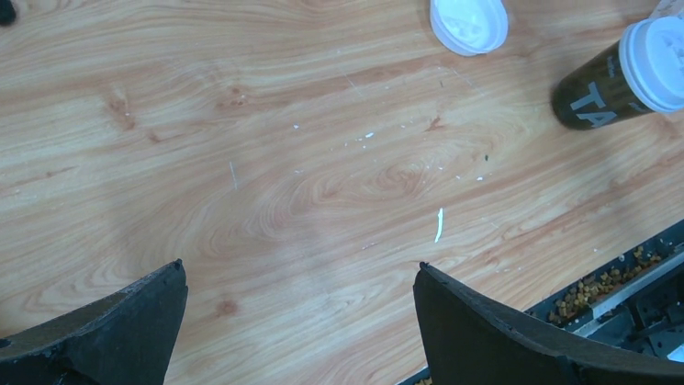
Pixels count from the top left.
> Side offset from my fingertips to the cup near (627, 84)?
It comes to 29.9 centimeters right.
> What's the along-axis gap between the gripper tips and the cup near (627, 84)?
Around 24.8 centimeters forward.
